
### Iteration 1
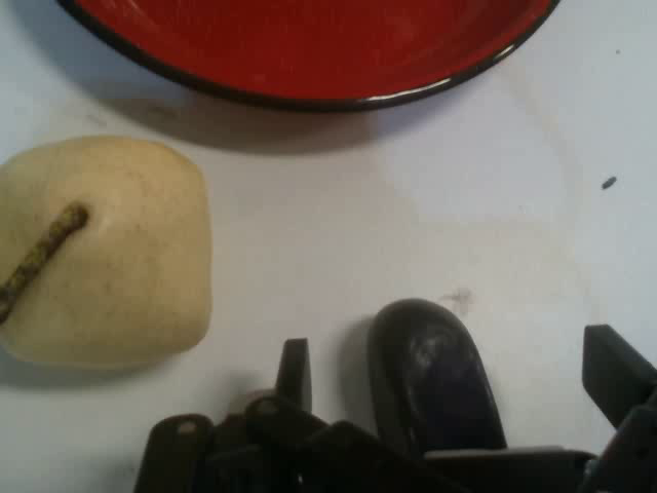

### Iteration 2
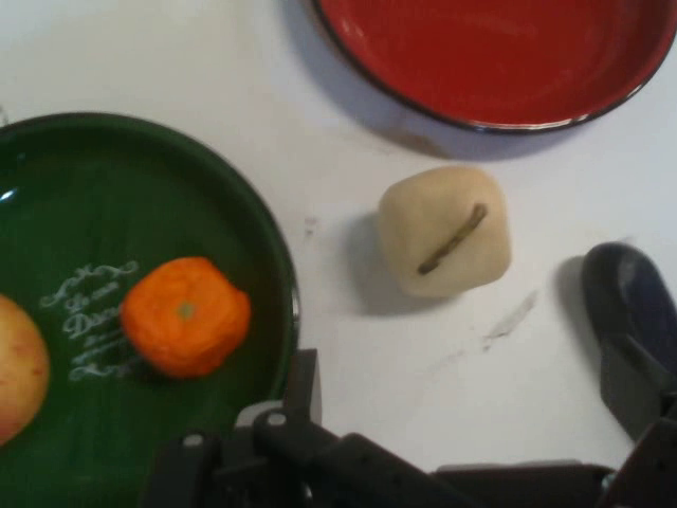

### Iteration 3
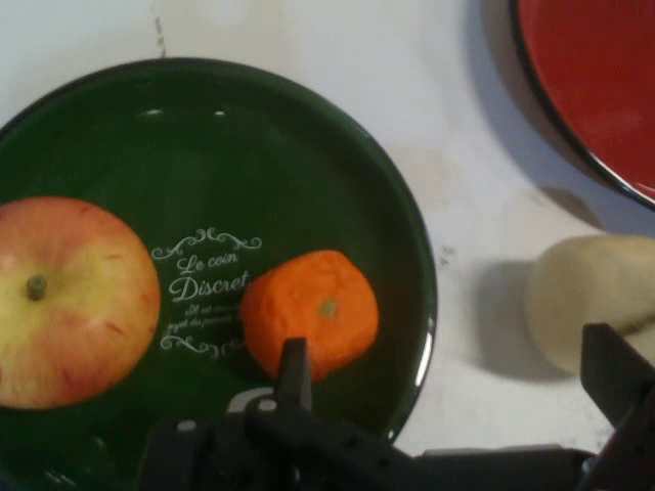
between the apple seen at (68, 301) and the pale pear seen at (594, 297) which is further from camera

The pale pear is the farther one.

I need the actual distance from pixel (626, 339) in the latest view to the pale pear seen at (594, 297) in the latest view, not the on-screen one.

About 0.9 inches.

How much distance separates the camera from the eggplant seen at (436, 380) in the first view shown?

Around 7.8 inches.

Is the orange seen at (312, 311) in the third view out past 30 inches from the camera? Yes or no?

No.

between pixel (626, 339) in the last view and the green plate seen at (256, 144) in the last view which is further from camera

I think the green plate seen at (256, 144) in the last view.

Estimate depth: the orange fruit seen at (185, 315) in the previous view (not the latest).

12.3 inches.

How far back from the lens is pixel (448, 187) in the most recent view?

About 13.8 inches from the camera.

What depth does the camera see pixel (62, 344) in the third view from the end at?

I'd say 6.4 inches.

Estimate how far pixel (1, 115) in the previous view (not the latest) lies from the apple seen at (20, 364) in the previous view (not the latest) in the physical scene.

Somewhere around 6.5 inches.

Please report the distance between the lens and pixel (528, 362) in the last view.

The camera is 13.1 inches from pixel (528, 362) in the last view.

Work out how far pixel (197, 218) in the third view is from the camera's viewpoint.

The camera is 12.3 inches from pixel (197, 218) in the third view.

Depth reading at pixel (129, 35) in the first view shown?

It's roughly 8.8 inches from the lens.

